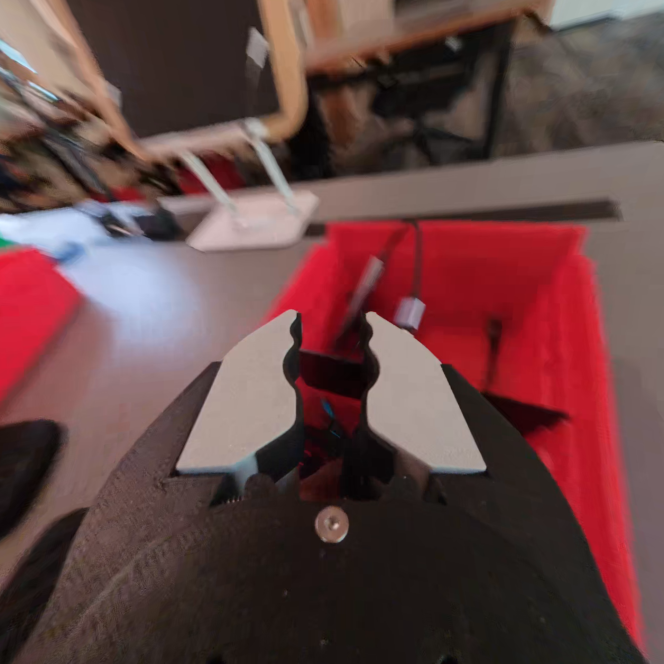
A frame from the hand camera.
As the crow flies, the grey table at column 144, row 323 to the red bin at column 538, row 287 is 512 millimeters.
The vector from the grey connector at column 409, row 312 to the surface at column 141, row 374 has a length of 356 millimeters.
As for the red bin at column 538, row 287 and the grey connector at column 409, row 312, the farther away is the red bin.
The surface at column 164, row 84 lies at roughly 378 millimeters from the camera.
